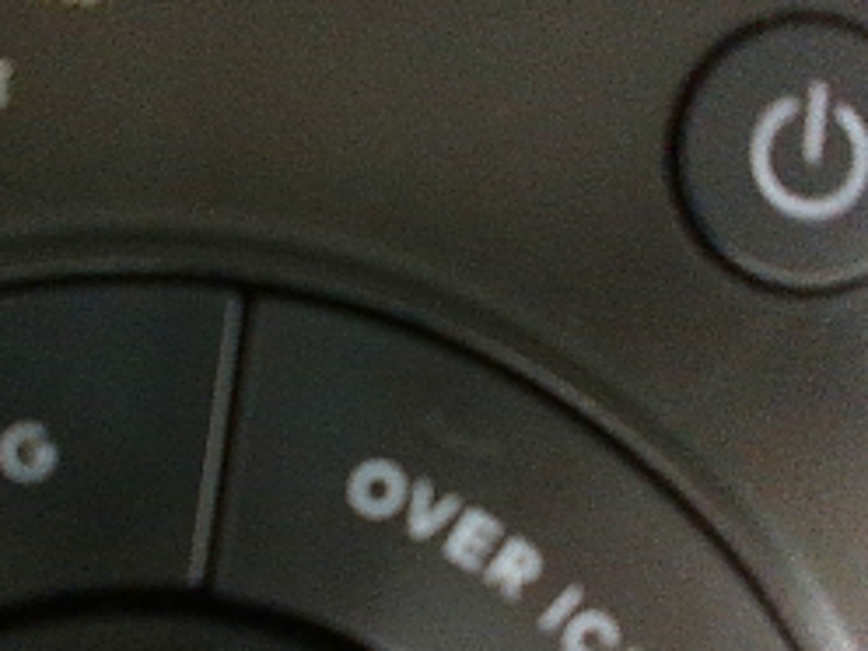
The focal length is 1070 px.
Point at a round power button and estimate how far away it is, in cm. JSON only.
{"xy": [785, 159], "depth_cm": 4.7}
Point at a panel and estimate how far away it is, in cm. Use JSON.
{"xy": [274, 152], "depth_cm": 4.5}
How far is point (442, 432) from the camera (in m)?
0.045
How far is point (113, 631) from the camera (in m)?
0.044
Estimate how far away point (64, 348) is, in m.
0.044
